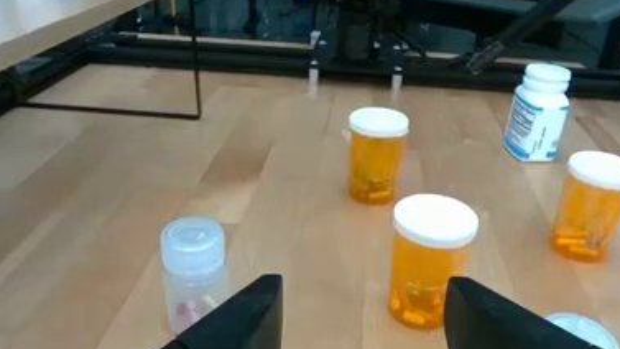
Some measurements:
Would you say pixel x=214, y=331 is behind pixel x=175, y=106, depth-wise, from the camera's view?
no
Would you say pixel x=161, y=60 is behind pixel x=175, y=251, depth-wise, from the camera's view?
yes
Would you say pixel x=541, y=348 is behind pixel x=263, y=288, depth-wise, from the camera's view?
no
Say the depth of pixel x=505, y=290. In cm, please. A rough figure will do. Don't use digits.
thirty-four centimetres
